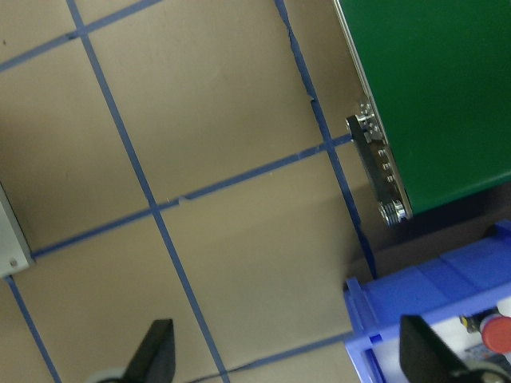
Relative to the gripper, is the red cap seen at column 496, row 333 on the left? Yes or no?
No
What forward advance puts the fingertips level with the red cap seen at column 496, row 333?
Around 212 mm forward.
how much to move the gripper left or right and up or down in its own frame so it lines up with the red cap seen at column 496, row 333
You'd move 235 mm right and 113 mm down.
